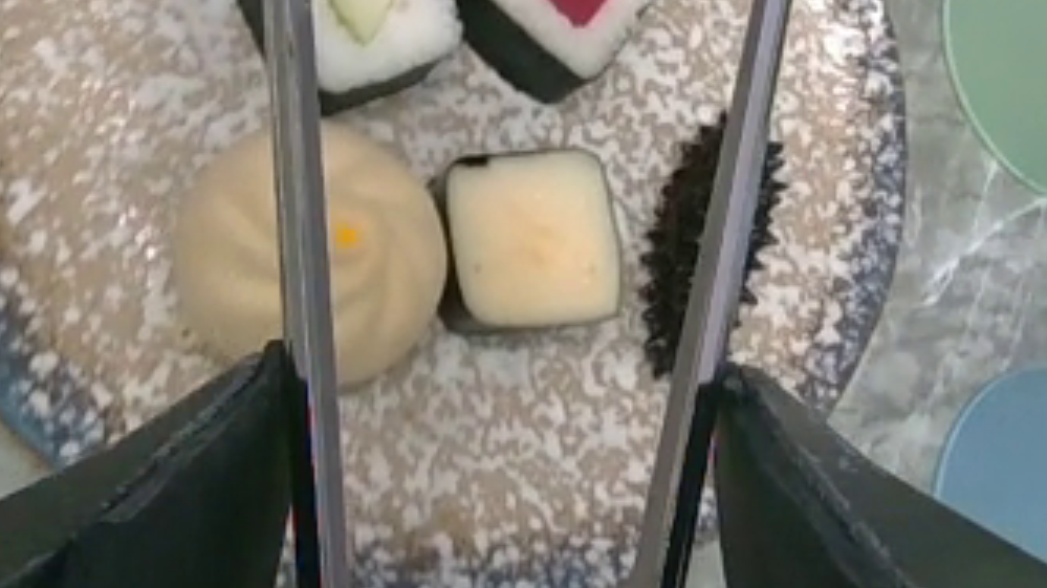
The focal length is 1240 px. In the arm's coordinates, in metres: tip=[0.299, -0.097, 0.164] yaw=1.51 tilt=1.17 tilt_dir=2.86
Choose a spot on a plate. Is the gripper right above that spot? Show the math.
Plate: pixel (48, 64)
Spot straight below the gripper: (222, 446)
Error right in the picture ≈ -0.047 m
Error up in the picture ≈ 0.080 m
Picture right, in the arm's axes = (cos(yaw), sin(yaw)) = (cos(1.51), sin(1.51)) = (0.061, 0.998)
Picture up, in the arm's axes = (-sin(yaw), cos(yaw)) = (-0.998, 0.061)
Move = error right × picture right + error up × picture up = -0.047 × (0.061, 0.998) + 0.080 × (-0.998, 0.061) = (-0.083, -0.042) m
Target = tip + move = (0.299, -0.097) + (-0.083, -0.042) = (0.216, -0.139) m
Length of the move = √((-0.083)² + (-0.042)²) = 0.093 m
Lined up (within 0.02 m)? 0.093 ≥ 0.02, so no
